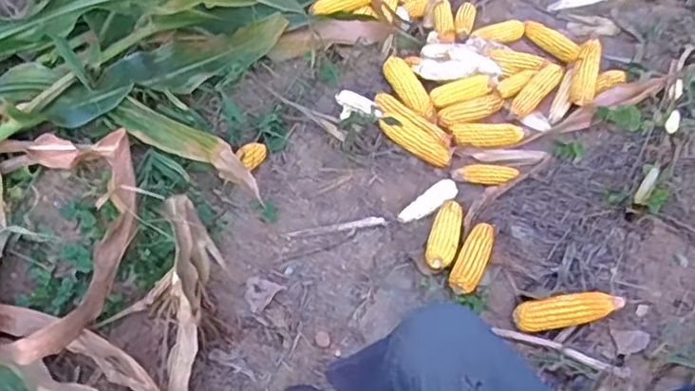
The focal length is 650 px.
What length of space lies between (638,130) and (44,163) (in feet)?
4.057

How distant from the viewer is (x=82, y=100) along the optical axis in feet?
4.080

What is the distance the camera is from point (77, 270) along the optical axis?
1.114 m

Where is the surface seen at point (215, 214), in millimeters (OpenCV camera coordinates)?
(-262, 38, 1295)

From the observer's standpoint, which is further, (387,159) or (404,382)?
(387,159)

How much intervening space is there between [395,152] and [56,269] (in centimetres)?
73.8

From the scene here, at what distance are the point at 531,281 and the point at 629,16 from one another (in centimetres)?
118.1

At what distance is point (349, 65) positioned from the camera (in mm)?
1692

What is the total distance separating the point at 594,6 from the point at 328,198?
4.105ft

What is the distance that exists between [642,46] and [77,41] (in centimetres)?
151.4

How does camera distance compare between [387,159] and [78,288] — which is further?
[387,159]

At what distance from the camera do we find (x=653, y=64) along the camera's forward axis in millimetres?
1788

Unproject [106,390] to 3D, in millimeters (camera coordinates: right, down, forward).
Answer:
(-362, 293, 984)

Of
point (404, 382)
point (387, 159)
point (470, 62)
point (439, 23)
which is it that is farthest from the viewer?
point (439, 23)

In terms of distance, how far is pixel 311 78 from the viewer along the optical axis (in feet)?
5.289

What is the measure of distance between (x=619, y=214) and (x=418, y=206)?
0.406m

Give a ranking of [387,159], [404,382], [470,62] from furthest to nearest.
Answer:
[470,62] > [387,159] > [404,382]

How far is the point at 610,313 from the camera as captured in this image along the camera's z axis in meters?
1.132

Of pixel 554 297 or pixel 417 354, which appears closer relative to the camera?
pixel 417 354

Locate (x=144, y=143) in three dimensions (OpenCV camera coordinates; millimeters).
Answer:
(-394, -101, 1272)

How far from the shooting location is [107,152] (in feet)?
3.956

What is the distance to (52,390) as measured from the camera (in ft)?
3.009

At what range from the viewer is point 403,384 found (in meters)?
0.584
